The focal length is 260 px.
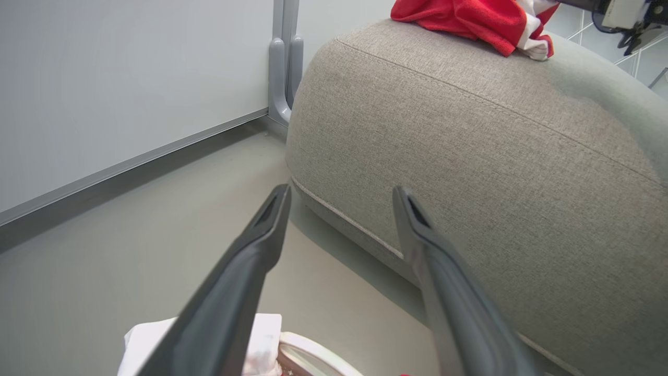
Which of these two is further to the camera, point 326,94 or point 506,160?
point 326,94

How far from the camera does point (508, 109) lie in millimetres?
233

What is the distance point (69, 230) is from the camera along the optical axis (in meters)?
0.38

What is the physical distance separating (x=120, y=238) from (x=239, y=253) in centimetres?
44.5

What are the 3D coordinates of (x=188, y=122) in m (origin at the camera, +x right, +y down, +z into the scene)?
(-0.274, -0.107, 0.472)

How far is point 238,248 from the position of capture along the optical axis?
0.08m

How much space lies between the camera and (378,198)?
0.32 metres

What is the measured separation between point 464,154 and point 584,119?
0.11 m

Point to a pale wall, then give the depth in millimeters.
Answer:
(104,78), 328 millimeters

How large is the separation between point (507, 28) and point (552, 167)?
157 millimetres

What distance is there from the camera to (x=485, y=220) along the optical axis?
0.25 meters

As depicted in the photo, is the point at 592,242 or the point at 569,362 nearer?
the point at 592,242

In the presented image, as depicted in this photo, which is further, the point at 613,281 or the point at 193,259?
the point at 193,259

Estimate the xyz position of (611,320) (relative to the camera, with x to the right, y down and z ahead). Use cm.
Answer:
(25.9, 13.2, 22.3)

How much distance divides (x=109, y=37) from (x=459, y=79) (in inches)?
16.73

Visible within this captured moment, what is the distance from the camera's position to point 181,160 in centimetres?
53.7

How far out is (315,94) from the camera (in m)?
0.32

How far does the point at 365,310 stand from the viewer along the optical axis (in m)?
0.39
